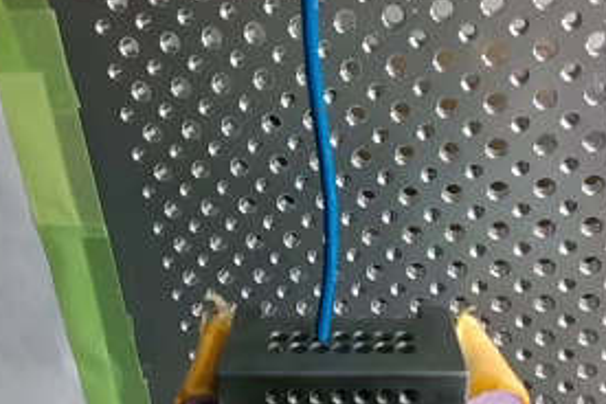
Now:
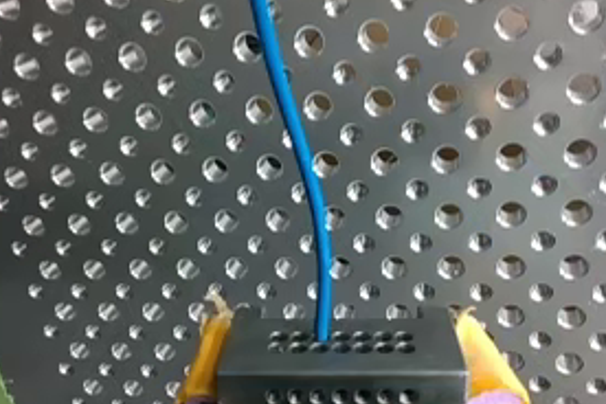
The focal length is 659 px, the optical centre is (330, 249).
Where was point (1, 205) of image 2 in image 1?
[157, 230]
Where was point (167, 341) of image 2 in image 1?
hidden
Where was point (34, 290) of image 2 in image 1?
[175, 295]
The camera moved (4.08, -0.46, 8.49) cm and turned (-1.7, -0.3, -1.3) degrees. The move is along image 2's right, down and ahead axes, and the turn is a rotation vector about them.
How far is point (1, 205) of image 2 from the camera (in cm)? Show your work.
Match in image 1: (157, 230)
Lens distortion: small
Corrected for the turn = (157, 230) rotated by (1.7, 0.3, 1.3) degrees = (161, 207)
Disparity in x = 161 - 1 = 160 px
Pixels from centre = 161 - 330 = -169 px
Depth = (focal length * move right - pixels from centre * move ahead) / disparity = (659 * 4.08 - (-169) * 8.49) / 160 = (2688.72 - (-1434.81)) / 160 = 4123.53 / 160 = 25.8 cm
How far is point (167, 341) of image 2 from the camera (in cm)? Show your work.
Match in image 1: hidden, so can't triangulate
Depth by eye ≈ 27.5 cm
